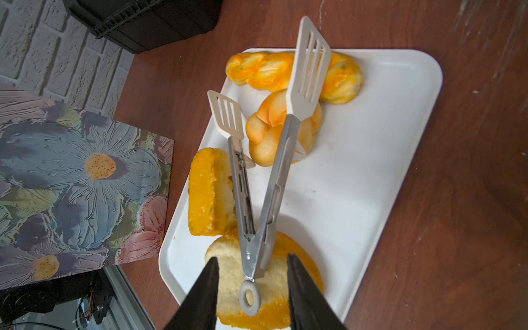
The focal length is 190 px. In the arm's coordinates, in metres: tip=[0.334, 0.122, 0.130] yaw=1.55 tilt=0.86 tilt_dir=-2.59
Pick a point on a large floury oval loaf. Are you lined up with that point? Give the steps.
Large floury oval loaf: pixel (228, 274)
Where the gripper would land if it went straight down: (316, 237)
Offset right in the image: about -0.074 m
Offset up in the image: about -0.033 m
Image right, in the arm's axes = (cos(yaw), sin(yaw)) = (cos(1.55), sin(1.55)) = (0.021, 1.000)
Image up, in the arm's axes = (-sin(yaw), cos(yaw)) = (-1.000, 0.021)
Move = offset right * image right + offset up * image up = -0.074 * (0.021, 1.000) + (-0.033) * (-1.000, 0.021) = (0.031, -0.075) m
Target = tip + move = (0.334, 0.122) + (0.031, -0.075) = (0.365, 0.047) m
Distance to move = sqrt(0.031^2 + (-0.075)^2) = 0.081 m
Lined up (within 0.02 m)? 0.081 >= 0.02, so no
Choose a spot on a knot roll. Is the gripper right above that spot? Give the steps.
Knot roll: pixel (265, 128)
Where the gripper would land if it went straight down: (316, 237)
Offset right in the image: about -0.044 m
Offset up in the image: about 0.112 m
Image right, in the arm's axes = (cos(yaw), sin(yaw)) = (cos(1.55), sin(1.55)) = (0.021, 1.000)
Image up, in the arm's axes = (-sin(yaw), cos(yaw)) = (-1.000, 0.021)
Move = offset right * image right + offset up * image up = -0.044 * (0.021, 1.000) + 0.112 * (-1.000, 0.021) = (-0.113, -0.042) m
Target = tip + move = (0.334, 0.122) + (-0.113, -0.042) = (0.221, 0.080) m
Distance to move = sqrt((-0.113)^2 + (-0.042)^2) = 0.121 m
Lined up (within 0.02 m)? 0.121 >= 0.02, so no
